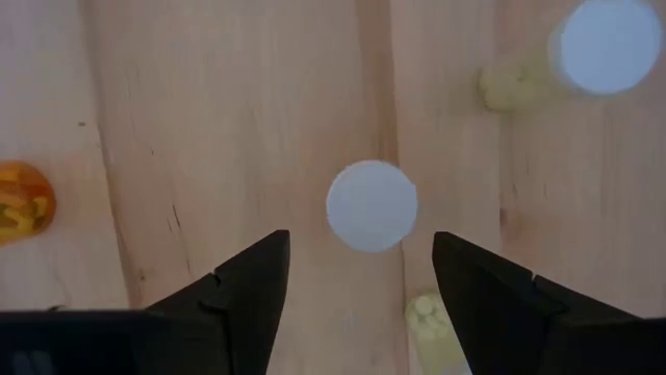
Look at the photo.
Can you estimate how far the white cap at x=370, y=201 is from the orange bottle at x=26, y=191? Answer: 163 mm
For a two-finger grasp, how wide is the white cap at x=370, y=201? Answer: 27 mm
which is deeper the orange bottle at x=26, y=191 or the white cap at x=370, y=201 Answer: the orange bottle
